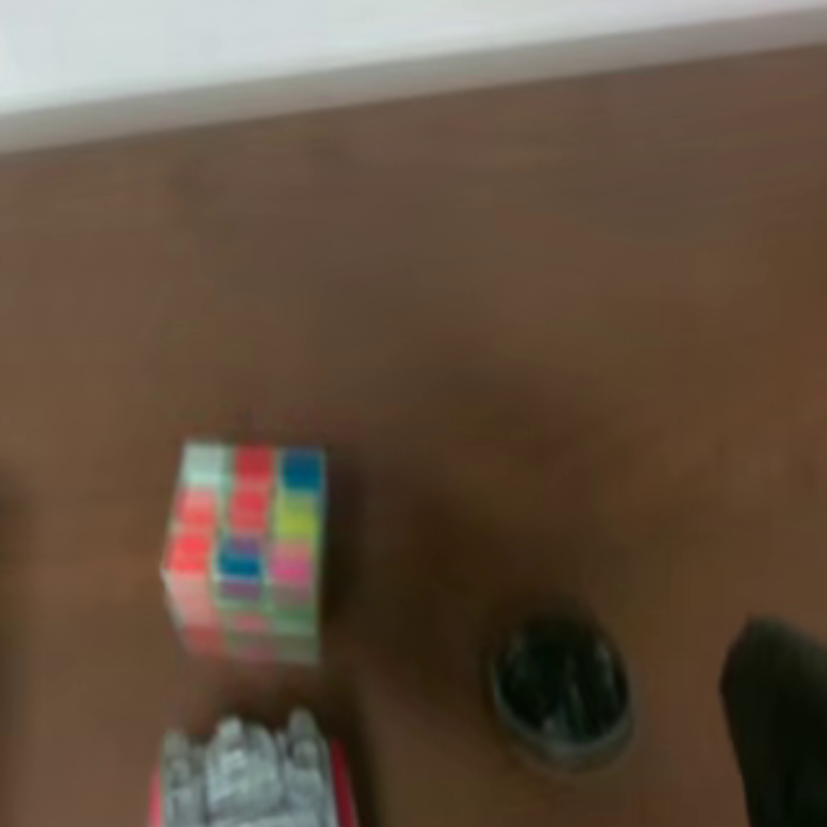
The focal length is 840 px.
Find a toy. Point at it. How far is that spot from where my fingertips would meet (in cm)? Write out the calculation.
Where the fingertips would meet: pixel (320, 677), depth ≈ 9.5 cm
Toy: pixel (246, 519), depth ≈ 30.9 cm
Forward = object depth - fingertip depth = 30.9 - 9.5 = 21.4 cm
Right of the fingertips ≈ -2.8 cm
Down from the fingertips ≈ 2.0 cm
Straight-line distance = √(forward² + right² + down²) = √(21.4² + (-2.8)² + 2.0²) = 21.7 cm
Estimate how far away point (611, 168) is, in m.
0.499
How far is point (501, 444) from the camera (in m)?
0.389
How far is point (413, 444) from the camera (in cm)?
39.1
